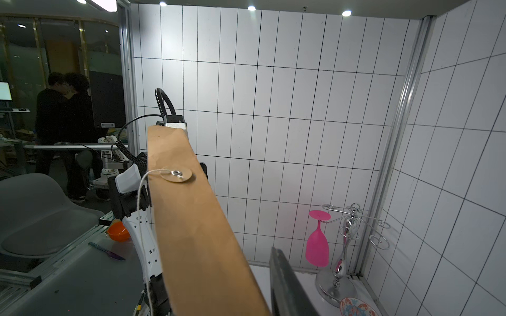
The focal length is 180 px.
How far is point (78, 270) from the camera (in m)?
0.68
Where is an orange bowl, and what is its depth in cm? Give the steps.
Location: (118, 233)
Endpoints: (112, 224), (123, 241)
Span in the image = √((123 - 112)² + (241 - 224)²) = 20 px
Physical span ≈ 9.6 cm
Distance = focal length × physical span / span in the image = 180 × 9.6 / 20 = 86.4 cm
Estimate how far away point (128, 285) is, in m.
0.64
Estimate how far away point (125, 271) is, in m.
0.70
